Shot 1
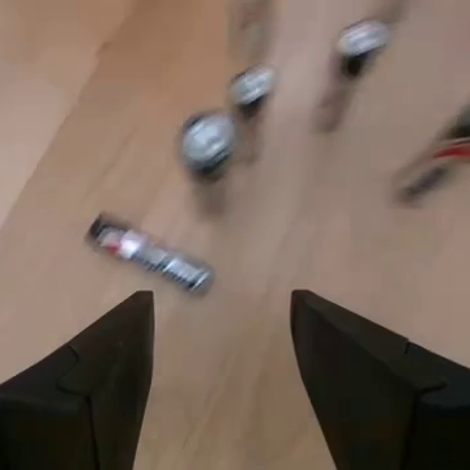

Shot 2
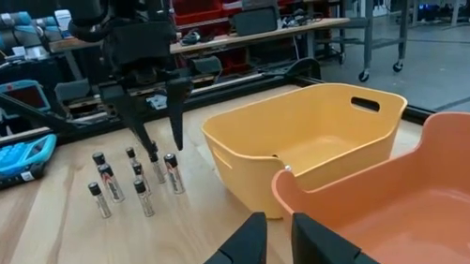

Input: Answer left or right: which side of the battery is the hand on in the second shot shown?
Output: Right
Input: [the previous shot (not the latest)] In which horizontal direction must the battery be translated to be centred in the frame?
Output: Right
